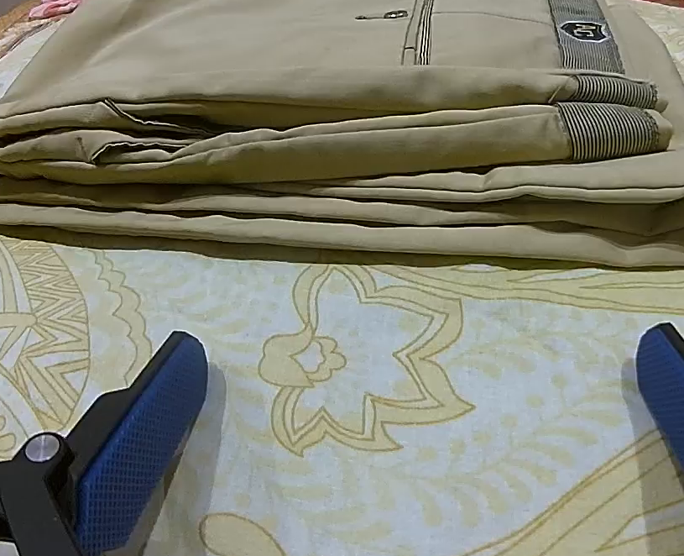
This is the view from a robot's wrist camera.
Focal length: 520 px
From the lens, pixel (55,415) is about 118 mm away.
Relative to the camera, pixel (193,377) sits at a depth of 112 mm.
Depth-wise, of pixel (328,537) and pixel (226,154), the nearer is pixel (328,537).
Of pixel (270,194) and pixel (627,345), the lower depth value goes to pixel (627,345).
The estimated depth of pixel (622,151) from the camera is 143 mm.
